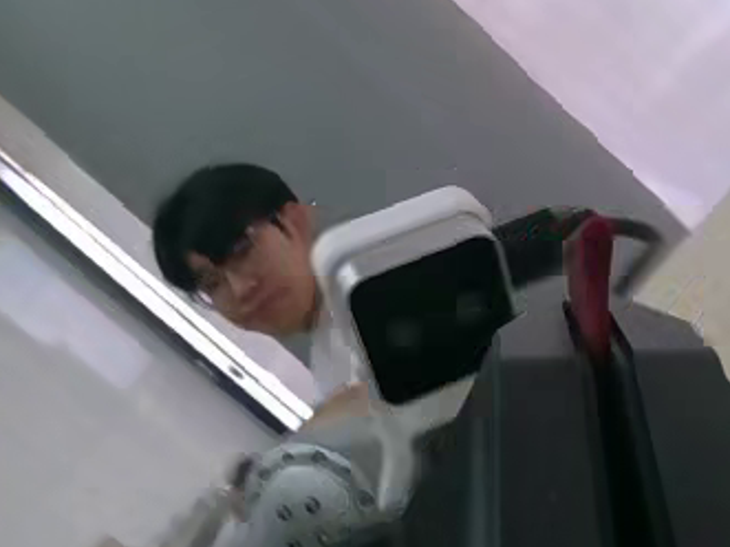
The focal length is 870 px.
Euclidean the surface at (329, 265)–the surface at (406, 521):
0.152 m
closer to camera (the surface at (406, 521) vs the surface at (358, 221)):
the surface at (406, 521)
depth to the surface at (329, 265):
0.222 m
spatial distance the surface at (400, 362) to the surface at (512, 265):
0.038 m
